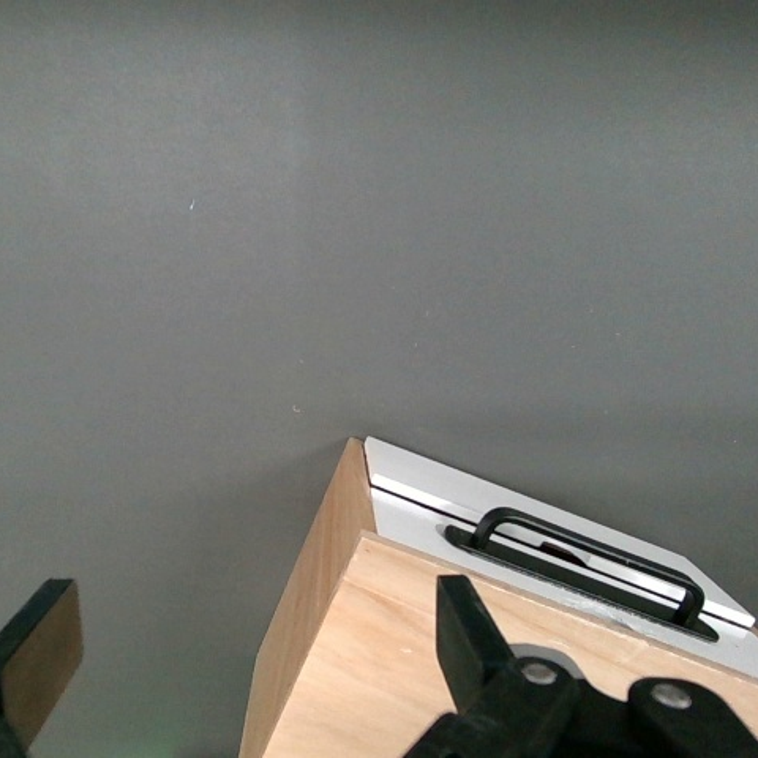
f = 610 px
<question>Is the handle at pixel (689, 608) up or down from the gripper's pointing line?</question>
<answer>It's down in the gripper's frame.</answer>
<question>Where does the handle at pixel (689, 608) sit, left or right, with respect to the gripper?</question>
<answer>Right, no doubt.</answer>
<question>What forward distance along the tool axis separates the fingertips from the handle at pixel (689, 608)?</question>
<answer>It's 24.8 cm.</answer>
